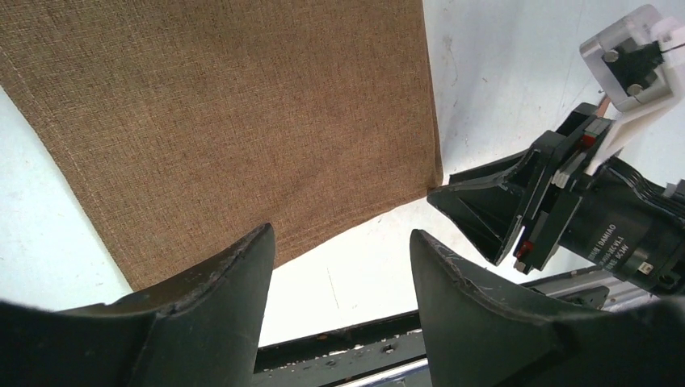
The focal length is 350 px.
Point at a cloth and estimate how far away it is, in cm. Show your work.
Location: (229, 116)
Opposite edges: (45, 144), (438, 144)
Span in the image = 438 - 45 = 393 px
Actual span ≈ 26.9 cm
Depth = focal length · actual span / span in the image = 350 · 26.9 / 393 = 24.0 cm
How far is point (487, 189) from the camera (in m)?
0.240
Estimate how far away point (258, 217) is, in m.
0.257
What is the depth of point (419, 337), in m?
0.396
